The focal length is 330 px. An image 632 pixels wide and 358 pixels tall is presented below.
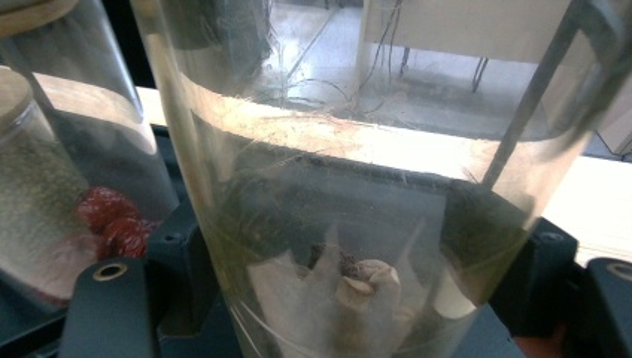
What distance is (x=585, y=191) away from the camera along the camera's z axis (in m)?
0.247

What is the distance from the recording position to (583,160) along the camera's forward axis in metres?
0.275

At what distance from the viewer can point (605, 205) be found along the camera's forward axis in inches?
9.33

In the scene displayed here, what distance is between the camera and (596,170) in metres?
0.265

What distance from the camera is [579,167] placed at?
26.8 cm

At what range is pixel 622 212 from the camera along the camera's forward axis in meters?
0.232

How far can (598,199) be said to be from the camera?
241 mm

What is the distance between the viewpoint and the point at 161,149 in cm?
25.6
